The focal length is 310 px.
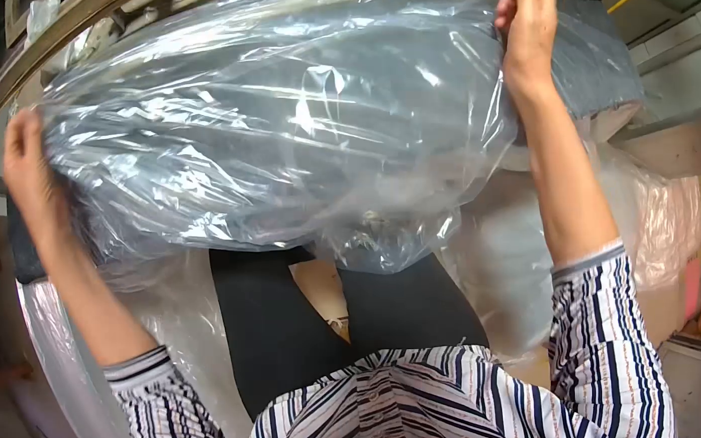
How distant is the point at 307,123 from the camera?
0.901 ft

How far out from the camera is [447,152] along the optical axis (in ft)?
0.95

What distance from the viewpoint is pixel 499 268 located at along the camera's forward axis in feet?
2.65

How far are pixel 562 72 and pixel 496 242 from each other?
0.61 meters

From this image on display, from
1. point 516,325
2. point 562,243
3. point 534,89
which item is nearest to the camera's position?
point 534,89

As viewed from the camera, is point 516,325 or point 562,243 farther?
point 516,325

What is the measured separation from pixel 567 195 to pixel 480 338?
309 millimetres

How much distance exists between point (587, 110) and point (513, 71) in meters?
0.16

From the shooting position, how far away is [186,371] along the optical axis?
691mm

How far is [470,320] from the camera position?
46.5cm

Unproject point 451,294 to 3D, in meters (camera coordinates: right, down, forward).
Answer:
(0.158, 0.122, 0.463)

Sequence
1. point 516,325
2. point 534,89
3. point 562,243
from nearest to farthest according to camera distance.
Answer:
point 534,89 → point 562,243 → point 516,325

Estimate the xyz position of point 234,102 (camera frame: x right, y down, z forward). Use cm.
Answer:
(-11.3, -10.7, 26.5)

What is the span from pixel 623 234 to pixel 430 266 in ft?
2.44

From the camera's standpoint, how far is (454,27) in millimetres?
284

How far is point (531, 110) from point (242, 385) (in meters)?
0.58

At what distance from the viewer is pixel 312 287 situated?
38.42 inches

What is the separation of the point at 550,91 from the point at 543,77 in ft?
0.05

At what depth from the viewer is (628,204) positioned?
71.6cm

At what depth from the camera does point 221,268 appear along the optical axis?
0.47 meters

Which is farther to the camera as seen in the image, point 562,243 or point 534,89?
point 562,243

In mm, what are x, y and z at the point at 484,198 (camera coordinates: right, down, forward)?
(397, -56, 857)
